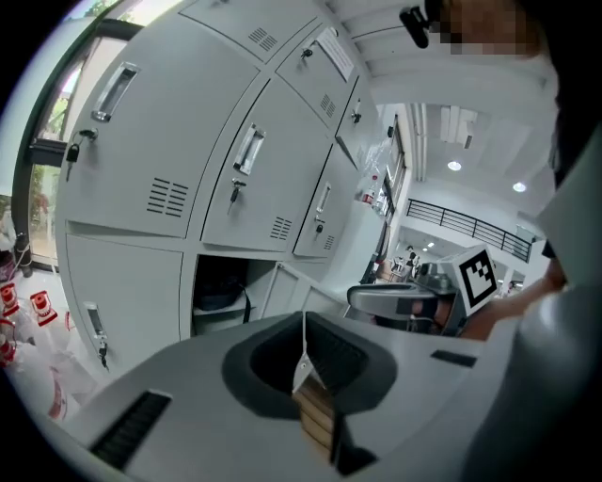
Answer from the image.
The surface at (359, 178) lies at roughly 25.9 inches from the camera.
Of the surface at (207, 141) and the surface at (317, 221), the one with the larger depth is the surface at (317, 221).
From the camera's viewpoint, the farther of the surface at (403, 150) and the surface at (223, 226) is the surface at (403, 150).
The depth of the surface at (351, 294) is 6.7 inches.
